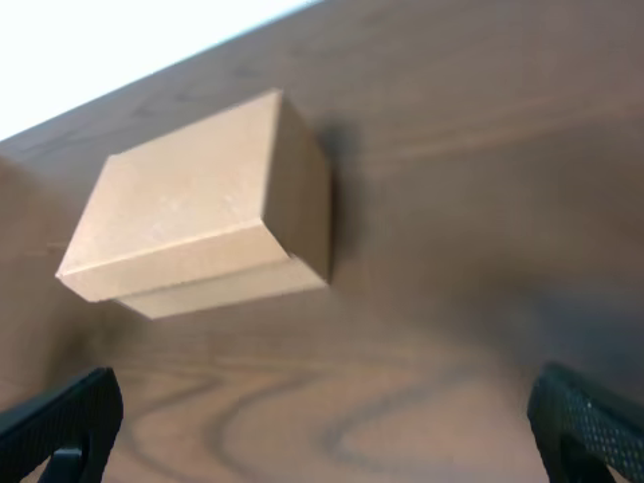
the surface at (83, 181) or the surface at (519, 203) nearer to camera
The surface at (519, 203), I think.
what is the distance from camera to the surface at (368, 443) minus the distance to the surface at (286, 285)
Something like -77 millimeters.
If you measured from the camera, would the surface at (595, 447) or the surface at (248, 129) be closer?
The surface at (595, 447) is nearer.
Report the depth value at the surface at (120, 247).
About 326 millimeters from the camera.
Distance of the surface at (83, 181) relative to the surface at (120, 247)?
approx 391 millimeters
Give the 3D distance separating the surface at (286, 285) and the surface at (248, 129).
It's about 127 millimeters.
